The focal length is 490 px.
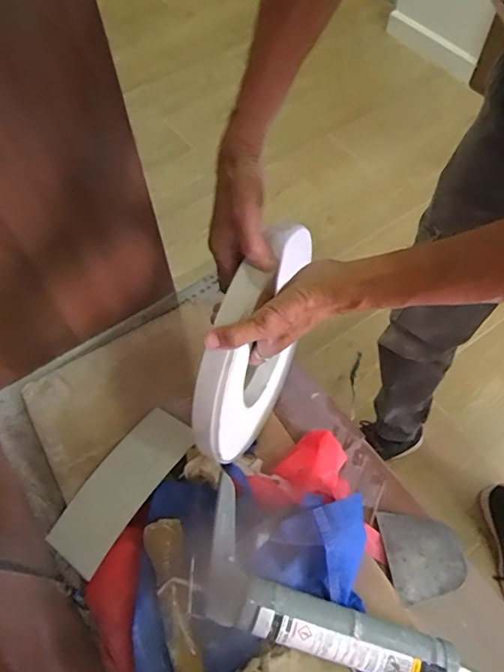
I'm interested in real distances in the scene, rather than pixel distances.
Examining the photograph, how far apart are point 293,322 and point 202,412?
0.125 m

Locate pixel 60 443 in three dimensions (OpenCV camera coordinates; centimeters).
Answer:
(-26.6, 15.0, 68.6)

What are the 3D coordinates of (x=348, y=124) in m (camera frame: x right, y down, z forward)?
(0.324, -0.709, 1.656)

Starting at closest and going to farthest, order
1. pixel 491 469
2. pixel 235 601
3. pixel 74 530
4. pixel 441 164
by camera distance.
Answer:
pixel 235 601
pixel 74 530
pixel 491 469
pixel 441 164

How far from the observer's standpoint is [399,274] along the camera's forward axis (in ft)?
1.299

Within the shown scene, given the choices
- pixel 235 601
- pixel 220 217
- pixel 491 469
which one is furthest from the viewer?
pixel 491 469

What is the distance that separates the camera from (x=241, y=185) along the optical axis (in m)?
0.438

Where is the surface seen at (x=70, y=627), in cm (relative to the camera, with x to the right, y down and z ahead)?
(-18.9, 30.3, 51.3)

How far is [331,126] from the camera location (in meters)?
1.639

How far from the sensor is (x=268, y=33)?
42.8 centimetres

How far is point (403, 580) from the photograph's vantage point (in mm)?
594

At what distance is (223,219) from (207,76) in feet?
5.559

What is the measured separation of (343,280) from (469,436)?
85.3 centimetres

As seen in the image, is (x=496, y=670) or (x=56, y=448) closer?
(x=496, y=670)

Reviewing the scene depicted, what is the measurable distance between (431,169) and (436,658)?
1431 millimetres

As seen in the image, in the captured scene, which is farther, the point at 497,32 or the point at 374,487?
the point at 497,32

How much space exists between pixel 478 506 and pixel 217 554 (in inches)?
28.43

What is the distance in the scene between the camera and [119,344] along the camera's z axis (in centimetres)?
76.3

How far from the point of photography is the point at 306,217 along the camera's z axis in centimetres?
145.5

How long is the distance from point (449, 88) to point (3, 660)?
1927 millimetres

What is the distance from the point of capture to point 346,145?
1.620 m

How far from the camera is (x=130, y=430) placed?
69.4cm

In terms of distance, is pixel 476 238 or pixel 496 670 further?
pixel 496 670
